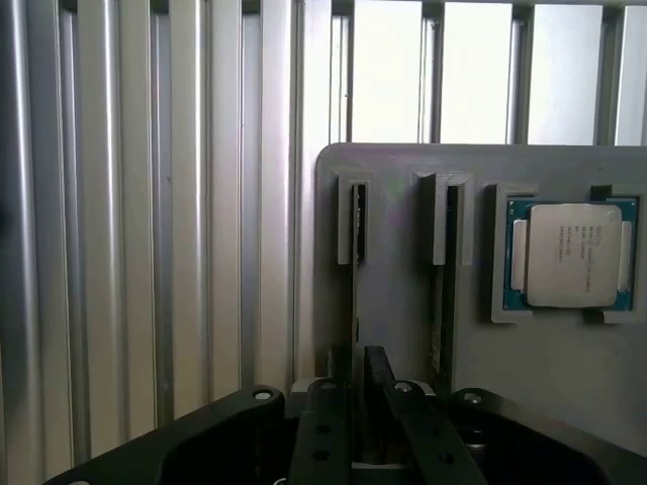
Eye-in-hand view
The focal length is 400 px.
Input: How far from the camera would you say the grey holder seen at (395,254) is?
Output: 17.4 cm or so.
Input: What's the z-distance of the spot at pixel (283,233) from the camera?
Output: Estimated at 18.0 cm.
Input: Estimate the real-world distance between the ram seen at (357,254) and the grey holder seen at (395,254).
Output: Around 2.7 cm.
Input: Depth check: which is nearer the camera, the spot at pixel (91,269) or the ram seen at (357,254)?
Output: The ram seen at (357,254), I think.
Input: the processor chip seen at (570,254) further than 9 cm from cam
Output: Yes
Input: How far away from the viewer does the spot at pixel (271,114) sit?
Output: I'd say 17.7 cm.
